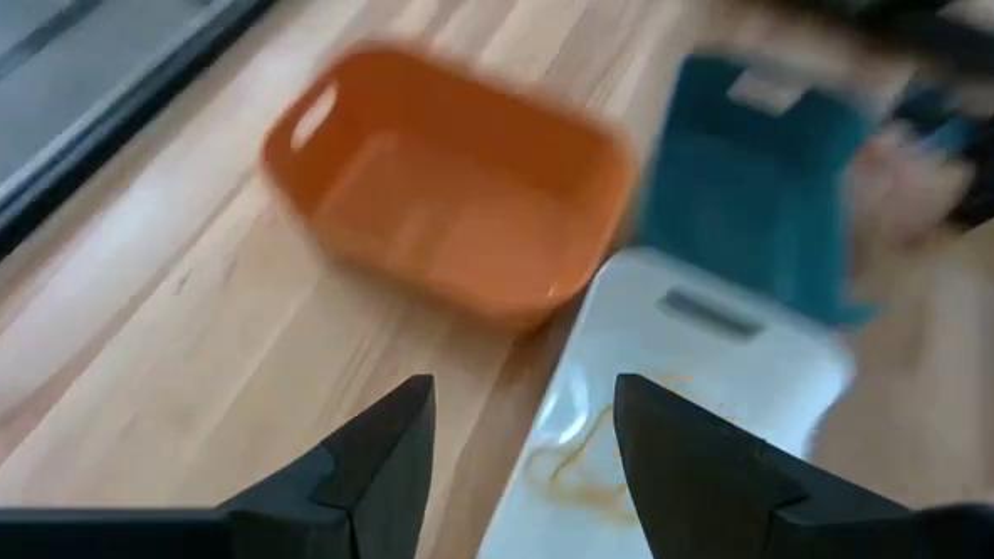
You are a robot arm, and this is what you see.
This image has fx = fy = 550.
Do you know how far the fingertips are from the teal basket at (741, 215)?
About 15 inches.

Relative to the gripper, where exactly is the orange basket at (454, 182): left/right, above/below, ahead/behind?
Left: 1 inch, up: 0 inches, forward: 13 inches.

